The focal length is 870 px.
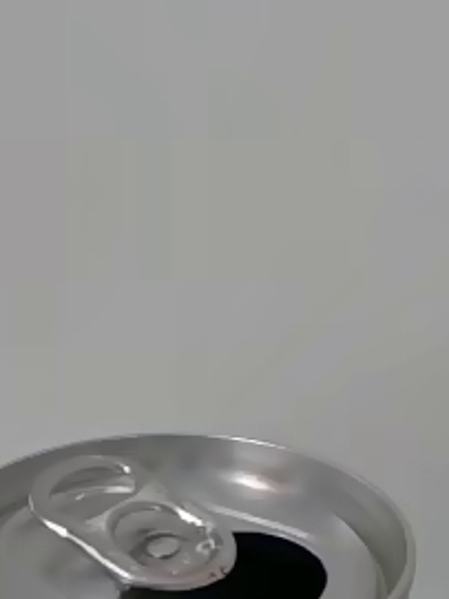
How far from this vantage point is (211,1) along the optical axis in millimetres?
387

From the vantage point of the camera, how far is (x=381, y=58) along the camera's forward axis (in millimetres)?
327

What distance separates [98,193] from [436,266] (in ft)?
0.707

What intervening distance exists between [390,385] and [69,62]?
0.827 feet

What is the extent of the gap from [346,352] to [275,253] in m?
0.054

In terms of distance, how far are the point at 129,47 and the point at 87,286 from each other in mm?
133

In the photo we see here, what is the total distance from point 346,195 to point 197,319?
0.364ft

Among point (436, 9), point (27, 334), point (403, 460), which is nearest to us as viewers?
point (436, 9)

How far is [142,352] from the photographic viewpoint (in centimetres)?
46.7

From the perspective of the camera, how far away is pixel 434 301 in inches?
12.73

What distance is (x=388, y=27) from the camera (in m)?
0.323

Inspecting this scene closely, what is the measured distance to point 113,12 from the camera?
0.440 m

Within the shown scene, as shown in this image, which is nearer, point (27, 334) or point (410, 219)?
point (410, 219)

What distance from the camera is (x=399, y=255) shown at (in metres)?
0.332

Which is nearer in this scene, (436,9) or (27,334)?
(436,9)

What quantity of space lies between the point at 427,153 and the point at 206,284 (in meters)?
0.136

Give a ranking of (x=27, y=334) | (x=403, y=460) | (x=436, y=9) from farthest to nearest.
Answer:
(x=27, y=334), (x=403, y=460), (x=436, y=9)

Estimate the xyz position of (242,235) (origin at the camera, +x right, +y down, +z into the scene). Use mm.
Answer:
(7, -27, 395)

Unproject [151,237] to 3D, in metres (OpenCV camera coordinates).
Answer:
(-0.037, -0.030, 0.445)

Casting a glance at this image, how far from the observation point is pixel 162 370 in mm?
457

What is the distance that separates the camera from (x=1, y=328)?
592 millimetres

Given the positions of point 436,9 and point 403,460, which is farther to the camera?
point 403,460

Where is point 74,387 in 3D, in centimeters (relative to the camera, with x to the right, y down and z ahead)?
(-9.3, 5.5, 53.1)
